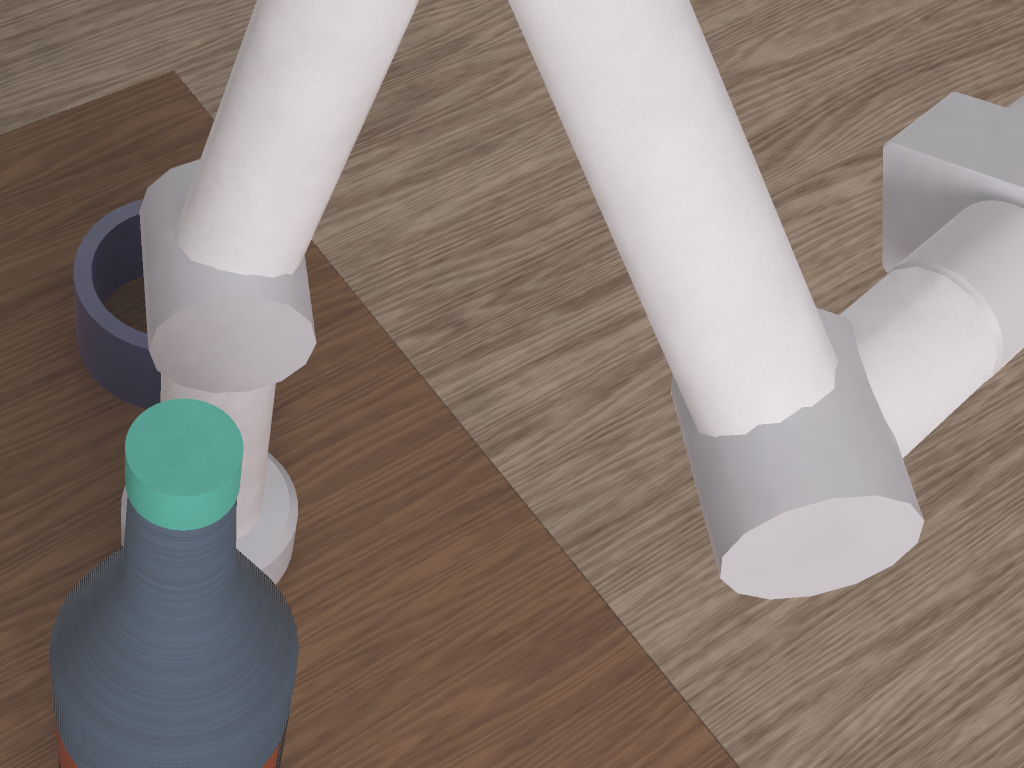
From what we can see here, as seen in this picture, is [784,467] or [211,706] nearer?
[784,467]

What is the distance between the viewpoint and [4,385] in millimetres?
795

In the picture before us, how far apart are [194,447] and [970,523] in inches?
60.61

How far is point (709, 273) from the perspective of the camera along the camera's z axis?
0.453 m

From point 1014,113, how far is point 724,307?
0.166 metres

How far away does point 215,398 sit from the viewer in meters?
0.638

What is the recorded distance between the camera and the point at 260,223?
56.0 centimetres

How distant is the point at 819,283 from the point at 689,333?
1597 millimetres

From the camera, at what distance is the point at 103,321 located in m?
0.767

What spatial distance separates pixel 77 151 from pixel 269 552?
272 mm

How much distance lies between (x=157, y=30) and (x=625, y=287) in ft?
2.124

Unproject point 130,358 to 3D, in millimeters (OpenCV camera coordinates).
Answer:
(-171, -11, 772)

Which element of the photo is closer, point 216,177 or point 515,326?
point 216,177

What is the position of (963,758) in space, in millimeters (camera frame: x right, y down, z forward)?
(445, 369, 1697)

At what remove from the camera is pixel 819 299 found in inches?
79.14

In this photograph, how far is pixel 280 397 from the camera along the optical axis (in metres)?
0.819

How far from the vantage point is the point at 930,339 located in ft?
1.622

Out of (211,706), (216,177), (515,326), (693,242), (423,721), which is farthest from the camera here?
(515,326)

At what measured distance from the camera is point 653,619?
1.725 meters

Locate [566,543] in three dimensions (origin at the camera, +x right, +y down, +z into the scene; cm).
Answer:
(5.6, 16.3, 175.8)

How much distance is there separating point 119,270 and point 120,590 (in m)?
0.365

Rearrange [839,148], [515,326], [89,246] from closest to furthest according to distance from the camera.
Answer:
[89,246] < [515,326] < [839,148]
